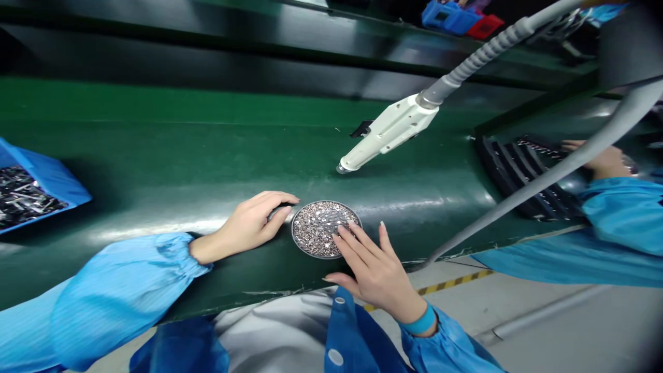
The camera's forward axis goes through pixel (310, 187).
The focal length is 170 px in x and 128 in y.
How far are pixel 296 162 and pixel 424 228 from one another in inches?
11.96

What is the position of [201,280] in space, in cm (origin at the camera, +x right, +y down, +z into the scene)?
(-15.0, 16.9, 22.7)

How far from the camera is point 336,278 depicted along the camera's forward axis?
8.19 inches

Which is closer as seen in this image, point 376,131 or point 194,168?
point 376,131

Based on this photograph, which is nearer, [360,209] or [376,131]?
[376,131]

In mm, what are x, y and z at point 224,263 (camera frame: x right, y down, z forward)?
(-123, 143, 236)

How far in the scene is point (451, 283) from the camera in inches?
45.96

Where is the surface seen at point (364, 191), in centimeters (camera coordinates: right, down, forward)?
(10.8, 0.9, 32.9)

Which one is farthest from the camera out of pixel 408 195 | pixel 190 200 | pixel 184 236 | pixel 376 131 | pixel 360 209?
pixel 408 195

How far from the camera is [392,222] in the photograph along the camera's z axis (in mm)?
313

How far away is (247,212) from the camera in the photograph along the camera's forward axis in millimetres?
205

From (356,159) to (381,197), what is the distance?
0.482 feet

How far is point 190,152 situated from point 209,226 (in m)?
0.170

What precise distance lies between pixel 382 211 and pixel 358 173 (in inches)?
4.35

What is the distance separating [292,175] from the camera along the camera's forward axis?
1.012ft

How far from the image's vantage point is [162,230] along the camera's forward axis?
235mm

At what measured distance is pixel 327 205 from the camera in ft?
0.929

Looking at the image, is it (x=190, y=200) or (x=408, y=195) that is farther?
(x=408, y=195)

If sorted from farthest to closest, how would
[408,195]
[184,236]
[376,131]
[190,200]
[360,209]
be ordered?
[408,195] > [360,209] > [190,200] > [184,236] > [376,131]

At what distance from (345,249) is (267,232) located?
11.7 centimetres

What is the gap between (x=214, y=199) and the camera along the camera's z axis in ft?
0.860

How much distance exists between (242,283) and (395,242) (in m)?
0.263

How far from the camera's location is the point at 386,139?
0.177 metres
